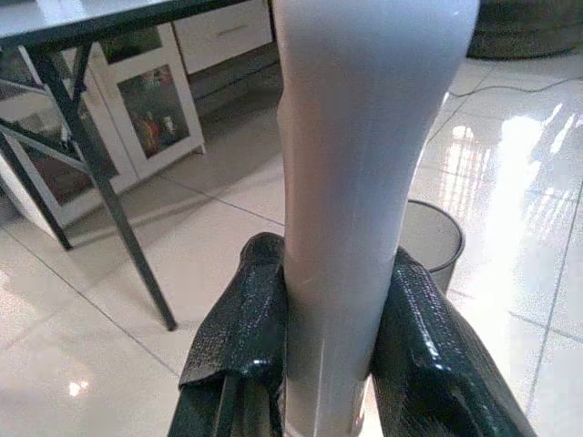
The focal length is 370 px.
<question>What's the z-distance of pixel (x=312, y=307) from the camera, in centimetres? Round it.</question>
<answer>7 cm</answer>
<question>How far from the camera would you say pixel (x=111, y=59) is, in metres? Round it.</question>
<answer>1.13 m</answer>
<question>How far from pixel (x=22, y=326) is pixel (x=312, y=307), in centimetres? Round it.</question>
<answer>113 cm</answer>
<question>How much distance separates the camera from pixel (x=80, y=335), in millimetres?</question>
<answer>891 mm</answer>
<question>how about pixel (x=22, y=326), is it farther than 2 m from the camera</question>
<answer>no</answer>
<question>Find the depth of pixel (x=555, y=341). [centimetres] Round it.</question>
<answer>75 cm</answer>
